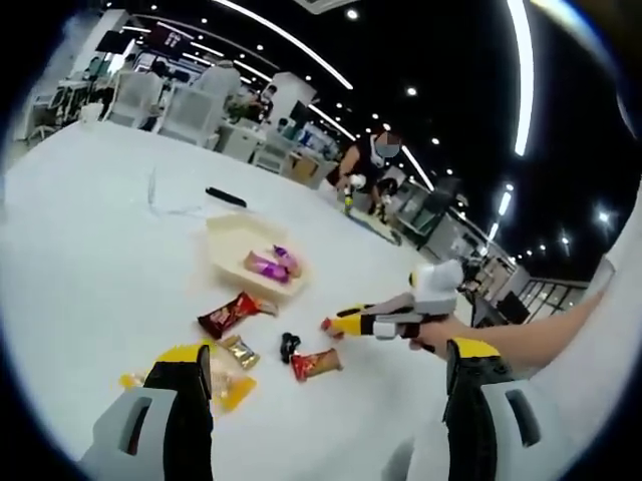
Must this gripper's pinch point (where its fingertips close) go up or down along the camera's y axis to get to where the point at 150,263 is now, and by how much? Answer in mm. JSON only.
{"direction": "up", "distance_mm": 27}

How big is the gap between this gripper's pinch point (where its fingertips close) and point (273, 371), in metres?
0.144

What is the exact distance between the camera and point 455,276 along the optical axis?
243mm

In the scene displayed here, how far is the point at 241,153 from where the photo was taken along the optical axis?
7.988 ft

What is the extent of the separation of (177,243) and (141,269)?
88 mm

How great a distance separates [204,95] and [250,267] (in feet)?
5.112

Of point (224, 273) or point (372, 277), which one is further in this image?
point (372, 277)

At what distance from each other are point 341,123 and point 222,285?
5.784 metres

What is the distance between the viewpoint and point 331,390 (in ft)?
0.761

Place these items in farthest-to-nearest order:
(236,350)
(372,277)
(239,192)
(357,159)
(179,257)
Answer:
(357,159), (372,277), (239,192), (179,257), (236,350)

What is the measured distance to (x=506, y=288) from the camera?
13.111ft

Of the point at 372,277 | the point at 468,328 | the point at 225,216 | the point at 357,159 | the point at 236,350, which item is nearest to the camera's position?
the point at 236,350

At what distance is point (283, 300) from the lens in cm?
33.5

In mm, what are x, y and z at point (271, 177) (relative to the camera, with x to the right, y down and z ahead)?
(-257, -328, 968)

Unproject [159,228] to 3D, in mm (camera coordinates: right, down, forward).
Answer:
(-273, -28, 275)

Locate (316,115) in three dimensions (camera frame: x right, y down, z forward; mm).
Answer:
(-219, -3480, 4940)

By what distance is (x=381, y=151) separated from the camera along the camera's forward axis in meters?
1.490

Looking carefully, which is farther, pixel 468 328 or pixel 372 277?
pixel 372 277

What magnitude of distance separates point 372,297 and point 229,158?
2.772ft

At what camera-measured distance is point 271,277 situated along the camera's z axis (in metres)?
0.350

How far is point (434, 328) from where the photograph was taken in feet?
0.804

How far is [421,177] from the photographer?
4898 mm

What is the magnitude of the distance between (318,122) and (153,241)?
18.987 feet

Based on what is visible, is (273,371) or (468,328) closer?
(273,371)

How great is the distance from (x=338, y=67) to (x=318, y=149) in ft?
7.401

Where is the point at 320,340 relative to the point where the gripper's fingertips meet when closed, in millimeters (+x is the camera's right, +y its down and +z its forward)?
(-4, 94, 180)

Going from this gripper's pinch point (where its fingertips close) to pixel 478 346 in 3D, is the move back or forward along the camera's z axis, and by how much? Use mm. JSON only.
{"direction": "back", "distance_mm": 44}
